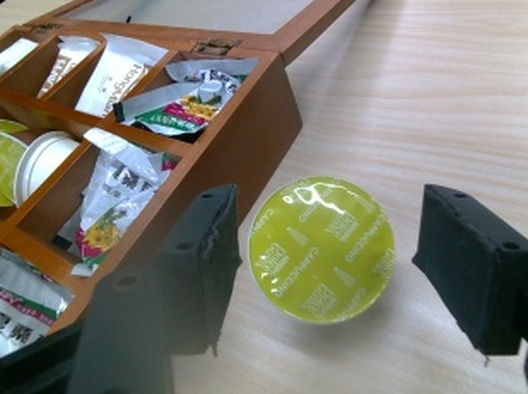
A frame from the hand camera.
To grasp the yellow-green foil lid, what opening width is needed?

5.2 cm

In terms of depth, which comes first from the camera: the yellow-green foil lid or the box?

the yellow-green foil lid

